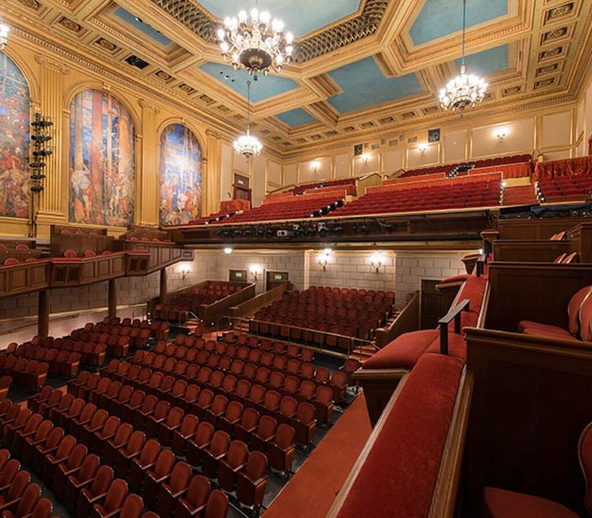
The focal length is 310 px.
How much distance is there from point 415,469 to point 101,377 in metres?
5.48

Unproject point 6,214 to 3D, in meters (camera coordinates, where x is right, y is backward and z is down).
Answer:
(-6.20, -6.73, -0.95)

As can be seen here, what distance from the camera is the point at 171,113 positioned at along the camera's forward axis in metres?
10.2

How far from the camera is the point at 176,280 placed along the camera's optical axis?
10242mm

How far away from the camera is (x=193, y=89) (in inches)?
388

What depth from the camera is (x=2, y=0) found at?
6426 mm

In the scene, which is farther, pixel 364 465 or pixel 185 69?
pixel 185 69

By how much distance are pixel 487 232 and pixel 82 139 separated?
9.31 meters

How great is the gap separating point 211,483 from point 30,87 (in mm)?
8969

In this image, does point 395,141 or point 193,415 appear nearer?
point 193,415

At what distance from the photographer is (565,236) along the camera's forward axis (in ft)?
10.4

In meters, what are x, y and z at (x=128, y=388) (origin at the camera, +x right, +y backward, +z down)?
(-2.24, -4.20, 1.73)

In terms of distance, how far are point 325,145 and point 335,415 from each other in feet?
37.7

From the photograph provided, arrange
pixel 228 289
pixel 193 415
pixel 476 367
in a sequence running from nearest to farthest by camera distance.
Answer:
pixel 476 367 → pixel 193 415 → pixel 228 289

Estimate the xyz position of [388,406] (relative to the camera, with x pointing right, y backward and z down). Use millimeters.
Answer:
(318, -1084, 509)

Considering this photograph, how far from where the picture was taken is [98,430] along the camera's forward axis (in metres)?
3.52

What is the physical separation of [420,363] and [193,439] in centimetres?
304

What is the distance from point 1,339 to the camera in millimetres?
6406

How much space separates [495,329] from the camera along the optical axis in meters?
2.40

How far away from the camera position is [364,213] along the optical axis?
23.7ft

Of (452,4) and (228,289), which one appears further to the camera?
(228,289)

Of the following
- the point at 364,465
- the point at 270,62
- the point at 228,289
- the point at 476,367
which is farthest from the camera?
the point at 228,289

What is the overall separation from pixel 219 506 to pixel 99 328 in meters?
6.10
